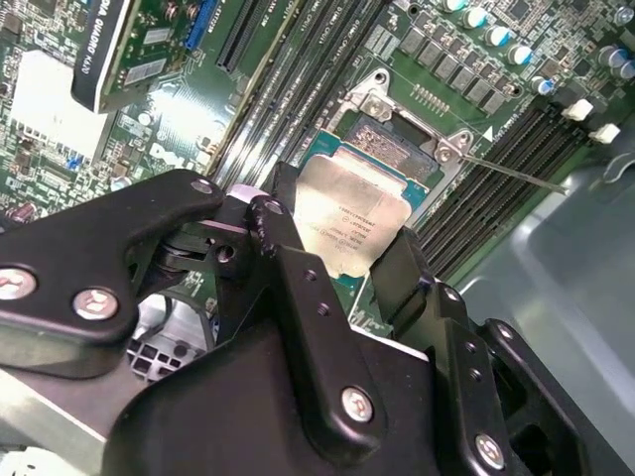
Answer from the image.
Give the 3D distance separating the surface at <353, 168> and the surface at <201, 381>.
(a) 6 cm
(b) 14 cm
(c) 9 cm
c
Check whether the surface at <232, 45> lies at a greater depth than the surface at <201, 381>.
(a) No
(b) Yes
b
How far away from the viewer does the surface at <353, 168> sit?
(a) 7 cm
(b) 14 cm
b
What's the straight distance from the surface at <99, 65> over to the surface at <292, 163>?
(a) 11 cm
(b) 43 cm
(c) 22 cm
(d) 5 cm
a
